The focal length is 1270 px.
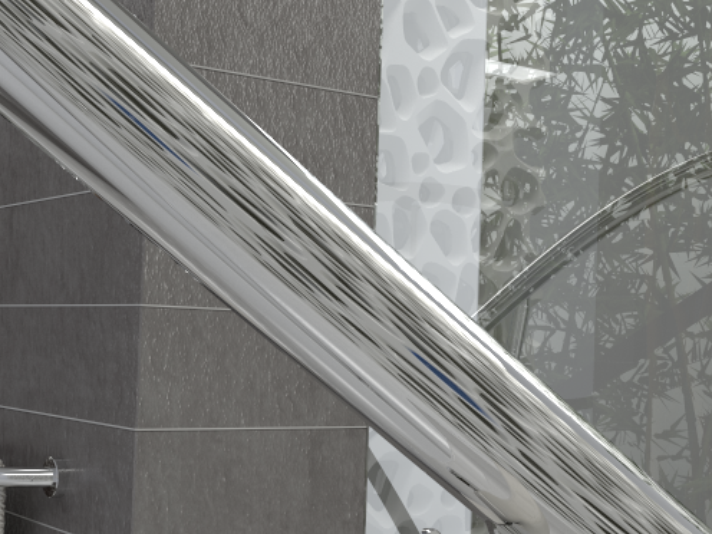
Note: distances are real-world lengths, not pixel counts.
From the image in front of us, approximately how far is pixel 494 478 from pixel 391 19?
45.1 inches

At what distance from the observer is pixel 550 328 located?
1.72 metres

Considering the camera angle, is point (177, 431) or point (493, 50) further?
point (493, 50)

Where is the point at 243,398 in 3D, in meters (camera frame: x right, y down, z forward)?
(-0.13, 0.15, 1.43)

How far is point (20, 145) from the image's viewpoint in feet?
5.45

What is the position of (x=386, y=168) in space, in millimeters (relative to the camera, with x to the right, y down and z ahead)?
(37, -120, 1563)

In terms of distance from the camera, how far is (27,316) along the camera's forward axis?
5.28 ft

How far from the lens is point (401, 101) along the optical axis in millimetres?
1580

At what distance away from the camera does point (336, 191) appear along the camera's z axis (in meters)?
1.52

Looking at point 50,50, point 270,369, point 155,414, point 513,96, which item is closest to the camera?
point 50,50

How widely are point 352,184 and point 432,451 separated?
3.45 ft

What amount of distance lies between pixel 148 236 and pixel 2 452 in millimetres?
1270

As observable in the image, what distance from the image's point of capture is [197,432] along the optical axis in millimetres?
1393

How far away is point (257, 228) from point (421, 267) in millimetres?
1141

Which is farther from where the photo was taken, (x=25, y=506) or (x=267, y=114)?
(x=25, y=506)

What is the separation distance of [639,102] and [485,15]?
31cm

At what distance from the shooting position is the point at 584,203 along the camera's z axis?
1768 mm

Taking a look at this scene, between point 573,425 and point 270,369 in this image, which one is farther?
point 270,369

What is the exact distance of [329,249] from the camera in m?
0.47

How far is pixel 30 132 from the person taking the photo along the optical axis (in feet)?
1.48

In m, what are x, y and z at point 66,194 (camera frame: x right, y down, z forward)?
(-0.35, -0.09, 1.53)

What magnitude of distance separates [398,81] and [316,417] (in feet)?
1.40

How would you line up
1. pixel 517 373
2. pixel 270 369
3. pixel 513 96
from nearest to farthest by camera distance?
1. pixel 517 373
2. pixel 270 369
3. pixel 513 96
